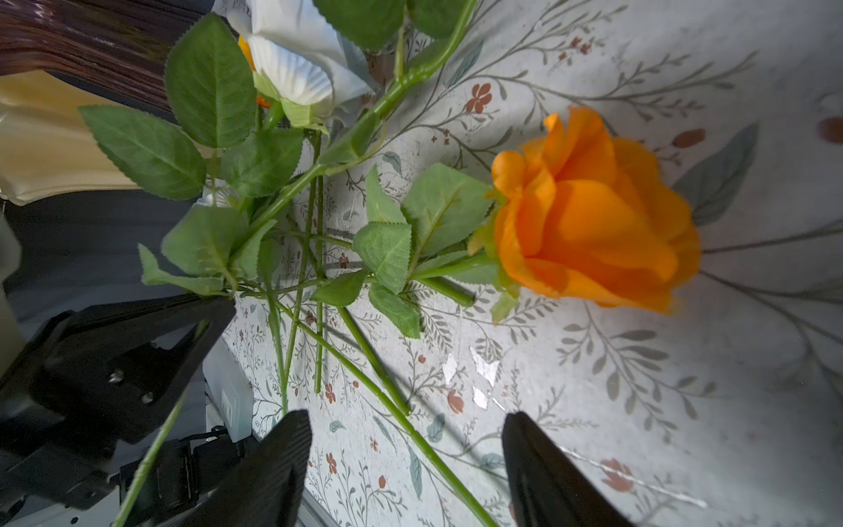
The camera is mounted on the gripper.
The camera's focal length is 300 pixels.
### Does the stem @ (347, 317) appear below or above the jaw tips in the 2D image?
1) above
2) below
1

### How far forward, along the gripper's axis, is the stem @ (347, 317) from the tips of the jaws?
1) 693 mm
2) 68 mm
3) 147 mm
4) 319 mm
3

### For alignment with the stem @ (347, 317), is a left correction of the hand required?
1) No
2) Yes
2

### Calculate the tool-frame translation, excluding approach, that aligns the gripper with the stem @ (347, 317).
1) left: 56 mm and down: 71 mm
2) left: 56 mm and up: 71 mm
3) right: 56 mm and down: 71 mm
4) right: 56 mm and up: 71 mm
1

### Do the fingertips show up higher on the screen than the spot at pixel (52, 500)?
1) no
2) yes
2

